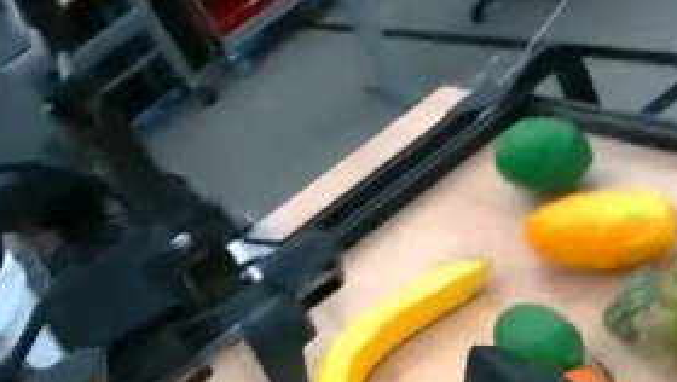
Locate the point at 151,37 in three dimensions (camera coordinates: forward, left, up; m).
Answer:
(4.346, 1.062, 0.863)

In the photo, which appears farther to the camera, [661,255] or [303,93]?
[303,93]

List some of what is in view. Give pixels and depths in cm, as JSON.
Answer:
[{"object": "banana", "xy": [385, 325], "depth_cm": 64.5}]

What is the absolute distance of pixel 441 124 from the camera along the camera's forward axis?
913 millimetres

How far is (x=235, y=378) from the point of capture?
28.87 inches

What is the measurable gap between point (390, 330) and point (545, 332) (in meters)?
0.147

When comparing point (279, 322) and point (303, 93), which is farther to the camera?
point (303, 93)

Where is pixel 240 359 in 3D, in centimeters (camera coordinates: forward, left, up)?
(75.2, 9.7, -16.5)

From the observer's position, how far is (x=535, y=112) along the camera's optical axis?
0.850 m

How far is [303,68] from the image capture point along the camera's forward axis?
4195mm

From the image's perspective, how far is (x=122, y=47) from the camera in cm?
428.2

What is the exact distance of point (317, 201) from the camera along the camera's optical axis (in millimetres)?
926

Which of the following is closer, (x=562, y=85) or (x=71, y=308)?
(x=71, y=308)

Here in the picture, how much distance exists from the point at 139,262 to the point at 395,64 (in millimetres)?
3284

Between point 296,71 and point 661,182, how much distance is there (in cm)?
363.9

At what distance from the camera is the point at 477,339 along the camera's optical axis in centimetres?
62.4

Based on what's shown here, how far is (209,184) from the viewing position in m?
3.529

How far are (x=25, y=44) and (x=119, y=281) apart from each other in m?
0.203
